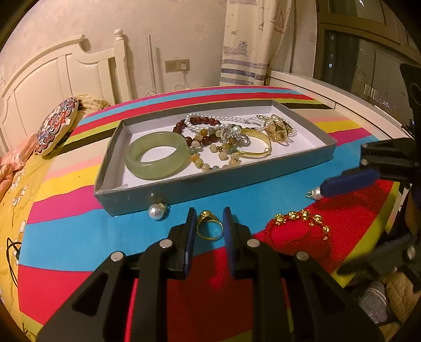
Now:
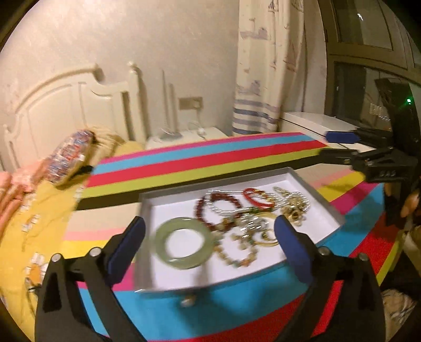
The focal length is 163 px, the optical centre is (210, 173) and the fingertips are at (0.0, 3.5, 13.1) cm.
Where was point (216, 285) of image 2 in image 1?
[189, 183]
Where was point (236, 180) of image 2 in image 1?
[217, 107]
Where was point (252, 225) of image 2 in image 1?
[232, 135]
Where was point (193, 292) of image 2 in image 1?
[162, 198]
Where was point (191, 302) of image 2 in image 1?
[160, 213]
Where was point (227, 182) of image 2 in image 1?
[208, 108]
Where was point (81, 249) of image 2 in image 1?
[57, 183]
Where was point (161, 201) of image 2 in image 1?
[140, 127]
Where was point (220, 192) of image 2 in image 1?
[200, 116]
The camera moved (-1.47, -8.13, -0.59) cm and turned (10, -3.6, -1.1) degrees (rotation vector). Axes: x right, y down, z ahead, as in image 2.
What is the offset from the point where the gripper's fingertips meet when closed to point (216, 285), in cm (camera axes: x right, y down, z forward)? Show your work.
In image 1: (189, 183)
Lens distortion: too large to triangulate
Depth ≈ 13.5 cm
Right of the camera ≈ 0.6 cm
Down from the camera ≈ 11.2 cm
From the fingertips = (right, down, depth) - fingertips = (0.6, 11.2, 13.5) - (0.0, 3.5, 13.1) = (0.6, 7.7, 0.4) cm
Between the fingers? no
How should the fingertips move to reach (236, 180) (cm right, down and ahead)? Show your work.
In image 1: (217, 107)
Lens distortion: too large to triangulate
Depth ≈ 28.6 cm
Right of the camera = (x - centre x) * depth / focal length = (236 - 210) * 28.6 / 163 = 4.6 cm
Down from the camera = (y - centre y) * depth / focal length = (180 - 173) * 28.6 / 163 = 1.2 cm
From the fingertips = (right, down, depth) - fingertips = (4.6, 1.2, 28.6) - (0.0, 3.5, 13.1) = (4.6, -2.3, 15.5) cm
Between the fingers? no
